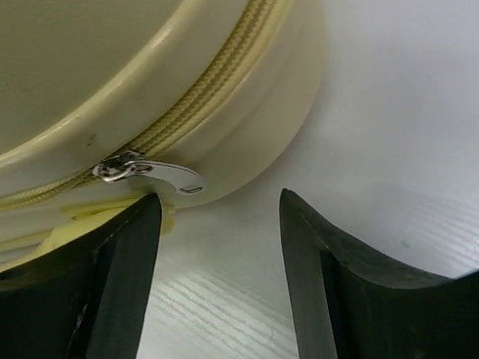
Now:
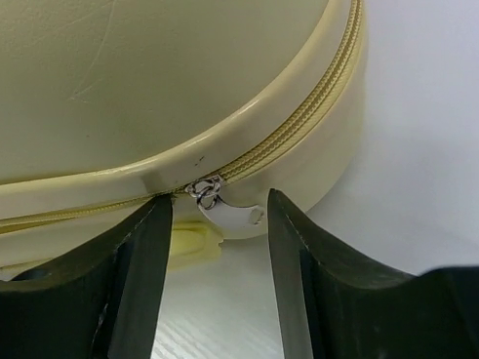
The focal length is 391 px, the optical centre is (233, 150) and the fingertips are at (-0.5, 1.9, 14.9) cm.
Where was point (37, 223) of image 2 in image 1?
out of view
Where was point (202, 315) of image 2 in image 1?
[177, 275]
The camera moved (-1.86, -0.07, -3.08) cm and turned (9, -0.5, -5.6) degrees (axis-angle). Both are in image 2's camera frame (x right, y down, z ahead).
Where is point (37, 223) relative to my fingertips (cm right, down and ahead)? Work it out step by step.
Same point in image 1: out of view, so can't triangulate
Depth ≈ 13.7 cm
Right of the camera = (x - centre x) × depth / focal length = (37 - 233) × 13.7 / 391 = -6.9 cm
Down from the camera = (y - centre y) × depth / focal length = (223 - 150) × 13.7 / 391 = 2.6 cm
Offset = (right, down, depth) - fingertips = (-6.9, 2.6, 13.7) - (-0.5, 1.9, 14.9) = (-6.4, 0.7, -1.2) cm
Is that point where the fingertips would close? no
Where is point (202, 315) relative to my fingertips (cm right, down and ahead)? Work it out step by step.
Same point in image 1: (177, 275)
Lens distortion: small
Without the rotation = (177, 275) rotated by (-9, 0.5, 5.6) degrees = (161, 340)
Disparity in x = 161 - 202 = -41 px
Pixels from centre = 161 - 233 = -72 px
Depth = (focal length × move right - pixels from centre × move ahead) / disparity = (391 × (-1.86) - (-72) × (-3.08)) / (-41) = (-727.26 - 221.76) / (-41) = -949.02 / (-41) = 23.1 cm
Right of the camera = (x - centre x) × depth / focal length = (202 - 233) × 23.1 / 391 = -1.8 cm
Down from the camera = (y - centre y) × depth / focal length = (315 - 150) × 23.1 / 391 = 9.7 cm
Offset = (right, down, depth) - fingertips = (-1.8, 9.7, 23.1) - (-0.5, 1.9, 14.9) = (-1.3, 7.8, 8.2) cm
Is that point where the fingertips would close? no
